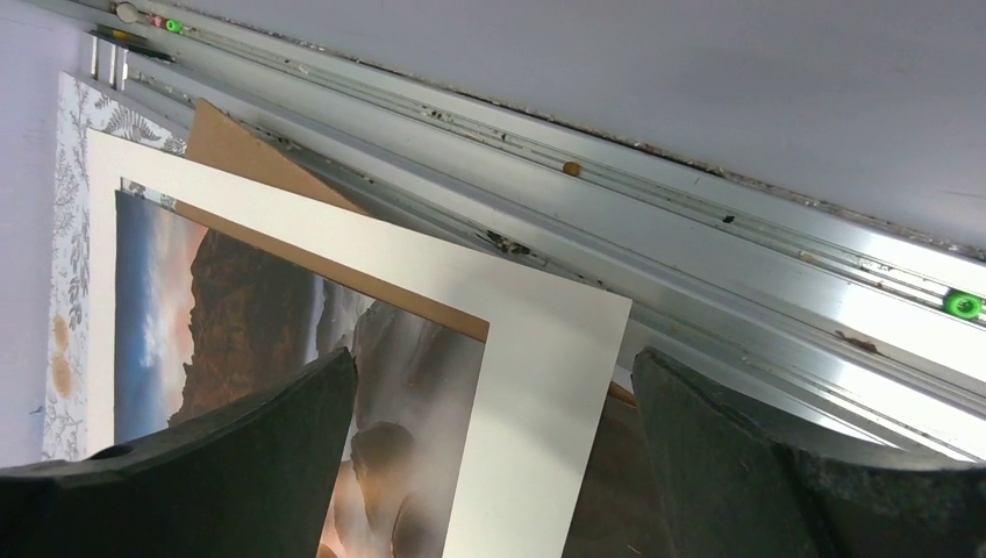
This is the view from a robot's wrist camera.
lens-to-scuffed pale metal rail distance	0.19 meters
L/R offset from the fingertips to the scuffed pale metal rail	right by 0.11 meters
